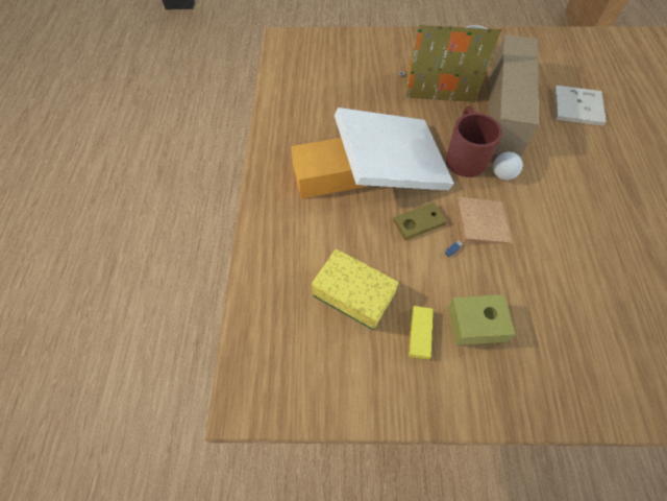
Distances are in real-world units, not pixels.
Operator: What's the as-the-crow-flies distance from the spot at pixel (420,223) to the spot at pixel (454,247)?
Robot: 61 mm
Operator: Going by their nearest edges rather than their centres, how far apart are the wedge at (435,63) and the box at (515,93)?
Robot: 23 mm
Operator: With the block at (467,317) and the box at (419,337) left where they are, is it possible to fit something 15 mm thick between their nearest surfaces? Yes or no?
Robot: yes
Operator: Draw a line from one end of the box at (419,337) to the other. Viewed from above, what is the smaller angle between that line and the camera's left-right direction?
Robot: 81 degrees
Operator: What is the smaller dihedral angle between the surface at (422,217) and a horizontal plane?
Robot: 0 degrees
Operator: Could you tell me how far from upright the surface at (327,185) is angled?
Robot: 0 degrees
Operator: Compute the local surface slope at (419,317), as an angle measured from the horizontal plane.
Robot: 1 degree
